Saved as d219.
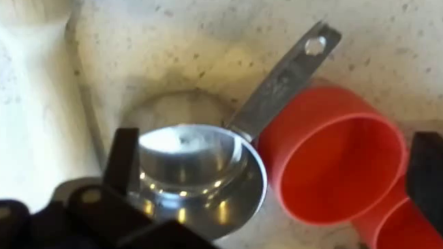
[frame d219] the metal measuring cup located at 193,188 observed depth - 306mm.
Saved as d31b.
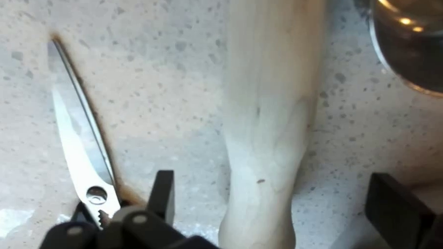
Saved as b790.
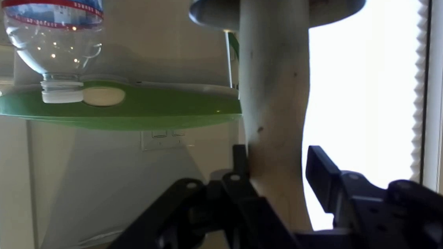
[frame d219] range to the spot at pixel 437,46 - 294mm.
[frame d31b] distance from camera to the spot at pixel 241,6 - 118mm.
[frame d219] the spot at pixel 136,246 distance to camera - 92mm.
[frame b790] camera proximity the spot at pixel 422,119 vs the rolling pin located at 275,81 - The rolling pin located at 275,81.
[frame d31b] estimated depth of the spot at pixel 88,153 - 185mm.
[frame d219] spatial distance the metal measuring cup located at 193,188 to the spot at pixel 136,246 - 214mm.
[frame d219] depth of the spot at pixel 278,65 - 280mm.
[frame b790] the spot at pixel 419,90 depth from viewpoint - 1327mm.
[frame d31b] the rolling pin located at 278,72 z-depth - 124mm.
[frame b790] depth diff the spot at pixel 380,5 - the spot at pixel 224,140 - 465mm.
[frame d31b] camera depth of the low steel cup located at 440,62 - 139mm.
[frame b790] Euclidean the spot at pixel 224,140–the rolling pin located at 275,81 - 575mm.
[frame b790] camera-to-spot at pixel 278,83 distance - 148mm.
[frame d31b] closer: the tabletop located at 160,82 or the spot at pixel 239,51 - The spot at pixel 239,51.
